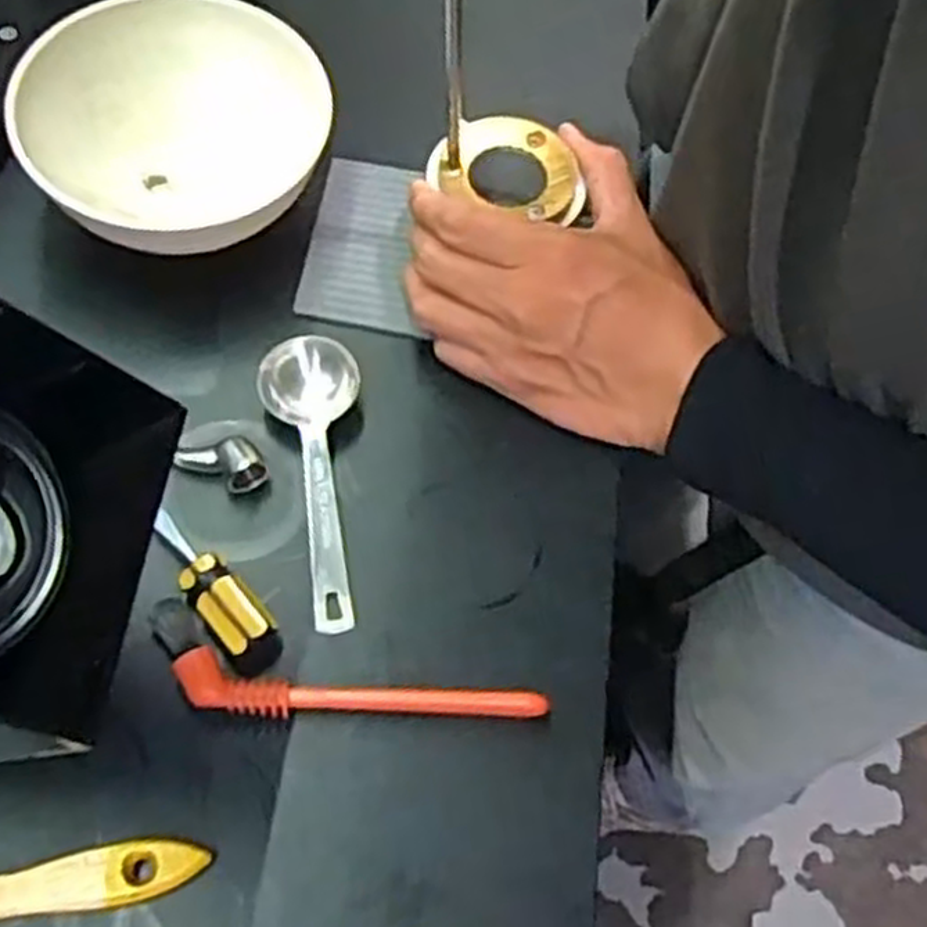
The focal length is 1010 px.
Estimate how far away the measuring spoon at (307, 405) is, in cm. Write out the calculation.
Edge pixels: (317, 335), (317, 632)
Physical size across the view ≈ 12.8 cm
Size in the image = 632 − 335 = 297 px
Depth = focal length × physical size ÷ size in the image = 1010 × 12.8 ÷ 297 = 43.5 cm
